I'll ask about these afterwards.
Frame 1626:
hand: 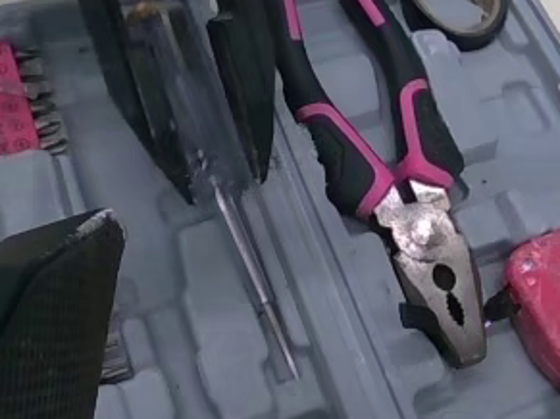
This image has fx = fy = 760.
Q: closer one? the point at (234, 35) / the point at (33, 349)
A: the point at (33, 349)
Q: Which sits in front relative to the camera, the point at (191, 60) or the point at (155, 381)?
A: the point at (155, 381)
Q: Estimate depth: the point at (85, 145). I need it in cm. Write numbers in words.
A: twenty-five centimetres
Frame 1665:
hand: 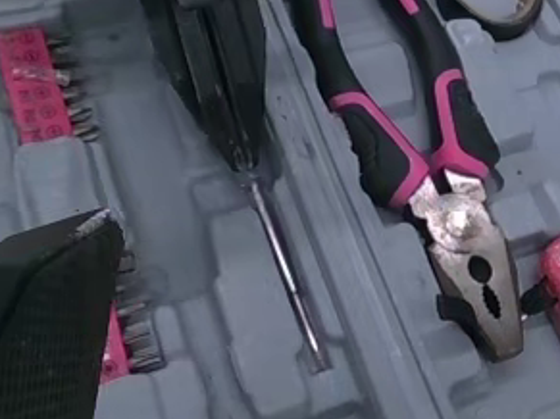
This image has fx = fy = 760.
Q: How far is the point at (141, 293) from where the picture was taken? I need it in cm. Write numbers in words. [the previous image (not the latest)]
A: twenty-three centimetres
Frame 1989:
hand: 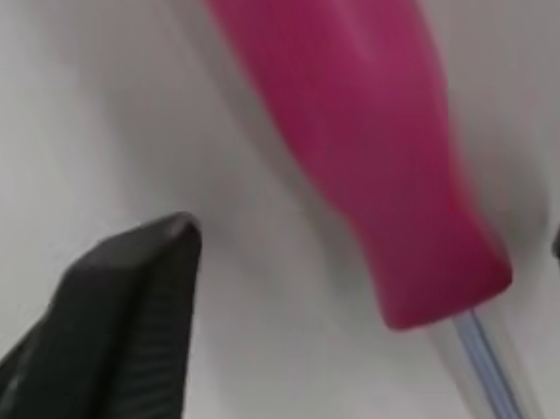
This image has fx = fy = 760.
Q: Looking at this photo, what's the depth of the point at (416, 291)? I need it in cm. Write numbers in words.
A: nine centimetres
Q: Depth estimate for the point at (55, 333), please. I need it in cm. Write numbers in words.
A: seven centimetres
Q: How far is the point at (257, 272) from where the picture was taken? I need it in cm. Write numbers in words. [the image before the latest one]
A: twenty-three centimetres
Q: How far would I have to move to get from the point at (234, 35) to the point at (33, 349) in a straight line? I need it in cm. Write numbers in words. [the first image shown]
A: sixteen centimetres
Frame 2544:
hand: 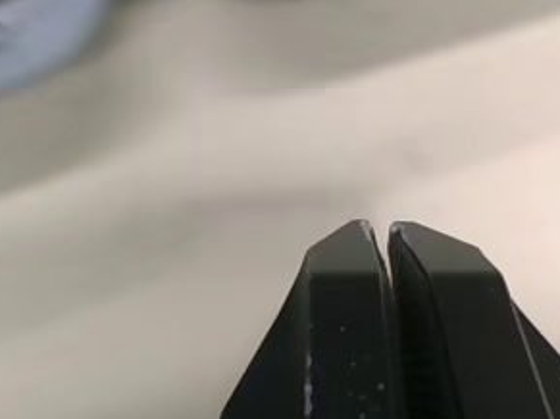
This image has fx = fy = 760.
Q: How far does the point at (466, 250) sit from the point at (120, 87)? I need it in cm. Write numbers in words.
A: five centimetres
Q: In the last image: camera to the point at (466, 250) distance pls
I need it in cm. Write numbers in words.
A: eight centimetres
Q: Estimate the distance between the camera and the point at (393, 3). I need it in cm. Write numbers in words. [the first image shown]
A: thirty centimetres
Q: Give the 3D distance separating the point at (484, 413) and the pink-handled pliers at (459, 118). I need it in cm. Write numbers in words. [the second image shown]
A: ten centimetres
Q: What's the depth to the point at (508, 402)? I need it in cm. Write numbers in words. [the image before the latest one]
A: eleven centimetres
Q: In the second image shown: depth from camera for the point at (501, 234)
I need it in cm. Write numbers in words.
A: twenty-four centimetres
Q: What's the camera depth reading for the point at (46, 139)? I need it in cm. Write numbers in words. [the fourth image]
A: ten centimetres
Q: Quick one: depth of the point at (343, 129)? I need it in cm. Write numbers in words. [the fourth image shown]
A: eleven centimetres
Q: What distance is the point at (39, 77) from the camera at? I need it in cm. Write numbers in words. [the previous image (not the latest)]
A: nine centimetres
